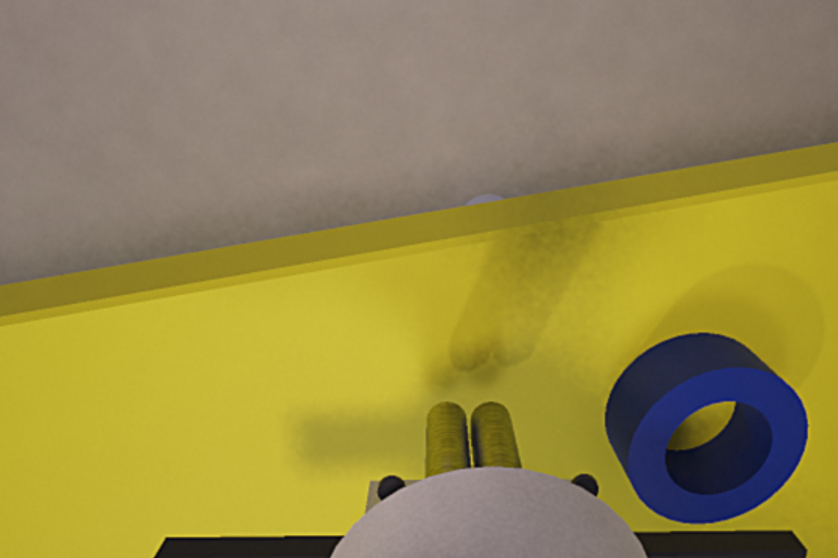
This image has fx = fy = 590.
wrist-cam vertical offset from the gripper's centerline to the roll of tape at pixel (x=728, y=456)	2.0 cm down
the roll of tape at pixel (x=728, y=456) lateral displacement relative to the gripper	8.1 cm to the right
remaining stroke from the fingertips to the roll of tape at pixel (x=728, y=456)	1.2 cm
